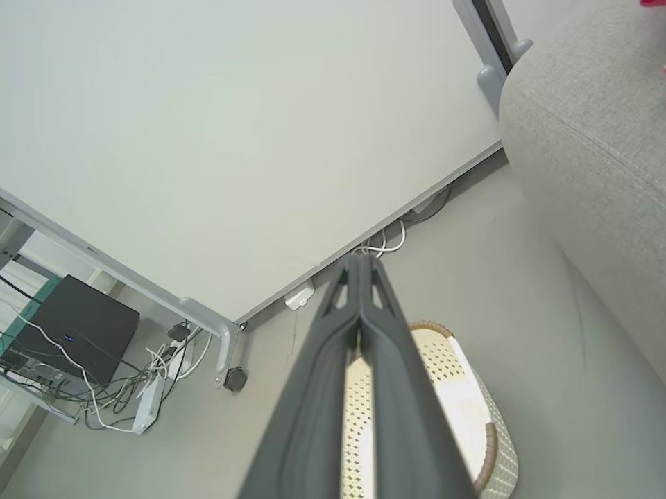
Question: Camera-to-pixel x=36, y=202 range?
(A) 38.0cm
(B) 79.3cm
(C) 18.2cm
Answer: (B)

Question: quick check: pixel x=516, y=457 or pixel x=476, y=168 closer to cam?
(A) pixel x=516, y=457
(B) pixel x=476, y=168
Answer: (A)

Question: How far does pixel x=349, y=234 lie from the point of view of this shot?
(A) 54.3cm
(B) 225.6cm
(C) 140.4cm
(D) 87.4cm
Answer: (D)

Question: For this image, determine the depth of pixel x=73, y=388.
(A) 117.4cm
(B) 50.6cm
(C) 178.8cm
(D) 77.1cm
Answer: (C)

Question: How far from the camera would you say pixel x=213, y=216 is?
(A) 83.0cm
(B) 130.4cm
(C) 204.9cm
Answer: (A)

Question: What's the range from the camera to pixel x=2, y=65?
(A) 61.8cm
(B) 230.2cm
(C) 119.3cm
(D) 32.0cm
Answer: (A)

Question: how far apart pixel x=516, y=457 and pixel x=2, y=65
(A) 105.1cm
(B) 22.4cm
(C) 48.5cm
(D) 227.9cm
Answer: (A)

